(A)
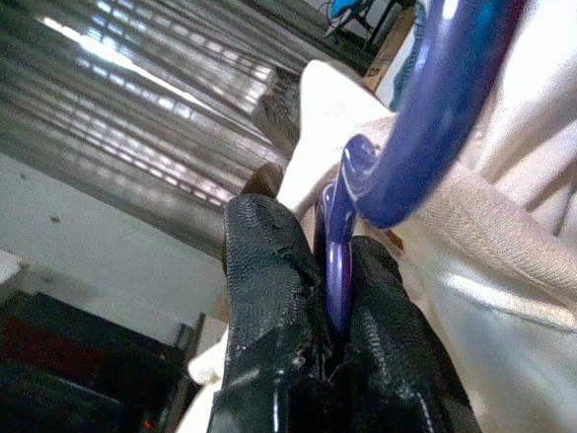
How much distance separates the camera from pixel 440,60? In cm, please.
5.5 centimetres
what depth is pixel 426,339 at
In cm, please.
6.2 centimetres
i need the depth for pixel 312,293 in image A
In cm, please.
6.2 centimetres
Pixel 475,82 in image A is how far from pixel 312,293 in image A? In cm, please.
3.9 centimetres
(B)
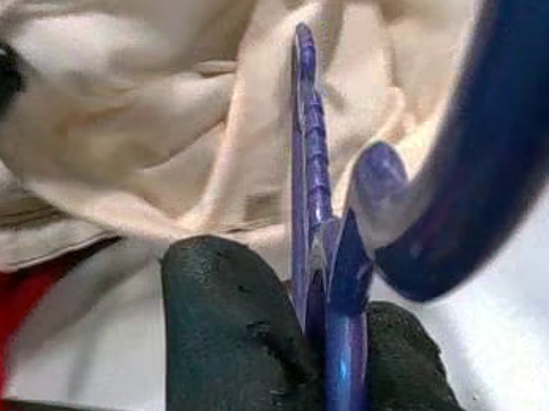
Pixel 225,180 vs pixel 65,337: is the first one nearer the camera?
Yep
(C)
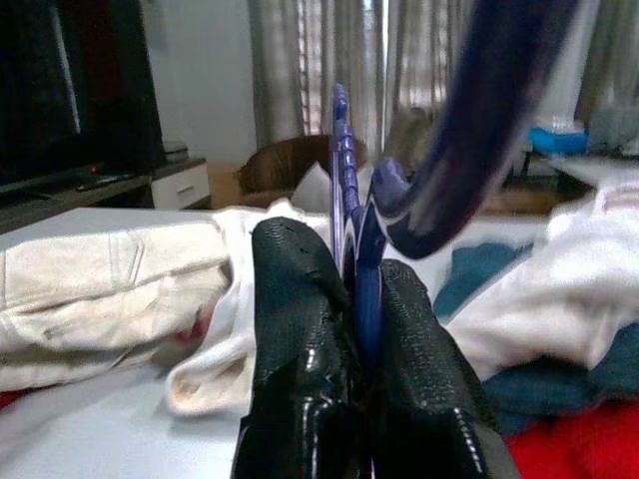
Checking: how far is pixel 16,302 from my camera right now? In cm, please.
37.0 centimetres
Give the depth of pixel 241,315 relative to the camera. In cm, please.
33.6 centimetres
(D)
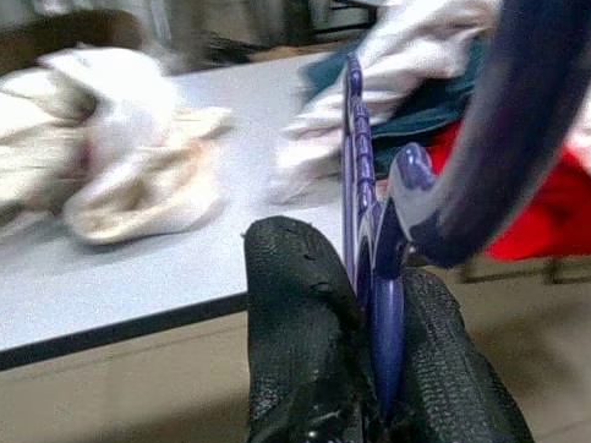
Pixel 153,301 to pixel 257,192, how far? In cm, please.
15.0 centimetres
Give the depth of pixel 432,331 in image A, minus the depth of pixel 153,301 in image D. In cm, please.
-25.4 centimetres
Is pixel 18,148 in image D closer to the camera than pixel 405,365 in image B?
Nope
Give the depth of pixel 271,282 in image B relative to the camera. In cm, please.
8.1 centimetres
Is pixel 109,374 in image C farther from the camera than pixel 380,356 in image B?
Yep
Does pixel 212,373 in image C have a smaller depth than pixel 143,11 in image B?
Nope
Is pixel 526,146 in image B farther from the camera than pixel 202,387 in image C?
Nope
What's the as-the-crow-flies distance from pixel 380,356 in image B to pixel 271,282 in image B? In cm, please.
1.9 centimetres
